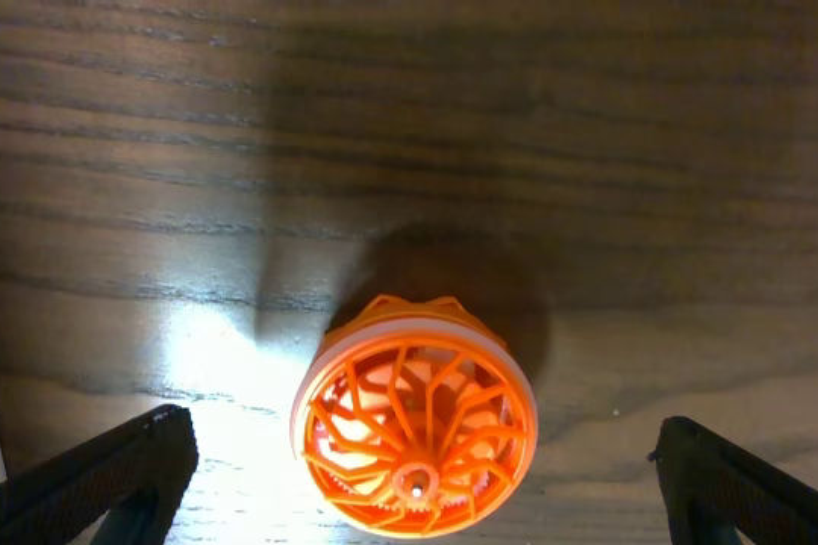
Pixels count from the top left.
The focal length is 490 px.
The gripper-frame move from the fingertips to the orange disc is 0.1cm to the left, 0.3cm up and 0.6cm forward.
